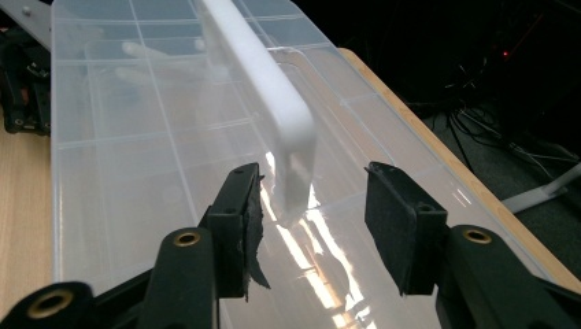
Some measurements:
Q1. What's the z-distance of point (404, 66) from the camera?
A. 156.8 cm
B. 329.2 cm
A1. A

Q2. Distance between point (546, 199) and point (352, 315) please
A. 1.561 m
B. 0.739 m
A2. A

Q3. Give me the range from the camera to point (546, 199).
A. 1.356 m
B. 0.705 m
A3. A

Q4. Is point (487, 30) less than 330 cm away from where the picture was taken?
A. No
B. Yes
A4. B

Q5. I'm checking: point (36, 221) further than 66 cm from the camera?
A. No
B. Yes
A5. A

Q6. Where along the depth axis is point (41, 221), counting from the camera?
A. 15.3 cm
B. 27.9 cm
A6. B

